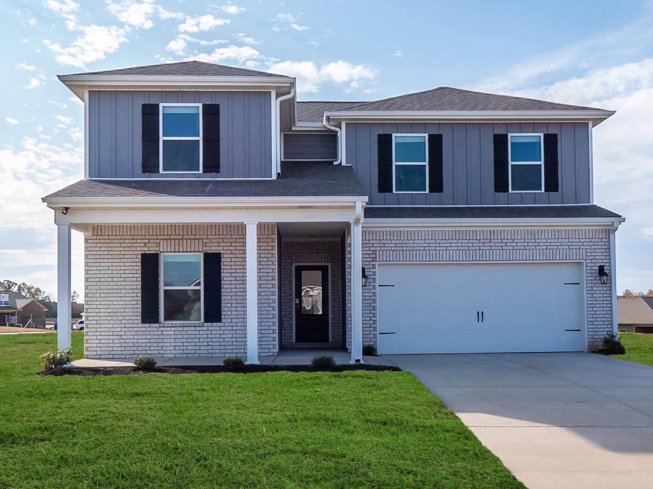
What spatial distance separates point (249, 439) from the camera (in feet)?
19.2

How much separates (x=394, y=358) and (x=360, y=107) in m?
5.60

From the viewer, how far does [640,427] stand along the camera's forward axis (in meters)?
6.64

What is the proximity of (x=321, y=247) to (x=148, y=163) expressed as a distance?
446cm

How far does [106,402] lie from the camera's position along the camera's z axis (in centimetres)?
747

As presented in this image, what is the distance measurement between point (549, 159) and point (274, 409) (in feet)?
32.2

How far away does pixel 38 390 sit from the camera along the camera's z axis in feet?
27.2

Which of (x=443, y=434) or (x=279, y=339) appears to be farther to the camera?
(x=279, y=339)

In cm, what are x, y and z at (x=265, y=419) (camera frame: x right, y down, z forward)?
(-62, 180, 660)

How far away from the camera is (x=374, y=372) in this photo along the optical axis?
988 centimetres

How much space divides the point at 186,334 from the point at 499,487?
8.57 metres

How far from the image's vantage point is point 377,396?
7821mm

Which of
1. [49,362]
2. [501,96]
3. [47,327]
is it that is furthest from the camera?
[47,327]

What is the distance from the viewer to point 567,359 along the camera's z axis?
12.1 m

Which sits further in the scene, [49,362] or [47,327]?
[47,327]

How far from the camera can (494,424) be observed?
22.0ft

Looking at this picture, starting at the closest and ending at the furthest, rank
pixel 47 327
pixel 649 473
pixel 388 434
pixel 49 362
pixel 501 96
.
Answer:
1. pixel 649 473
2. pixel 388 434
3. pixel 49 362
4. pixel 501 96
5. pixel 47 327

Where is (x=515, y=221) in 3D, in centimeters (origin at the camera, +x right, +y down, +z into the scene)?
(389, -48, 1308)

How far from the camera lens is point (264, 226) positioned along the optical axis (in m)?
12.4

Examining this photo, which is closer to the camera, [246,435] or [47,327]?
[246,435]

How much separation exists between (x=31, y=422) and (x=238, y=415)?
6.73 feet

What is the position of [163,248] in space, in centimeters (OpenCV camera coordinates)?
(-314, 8, 1240)

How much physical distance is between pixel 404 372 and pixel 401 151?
19.3 ft
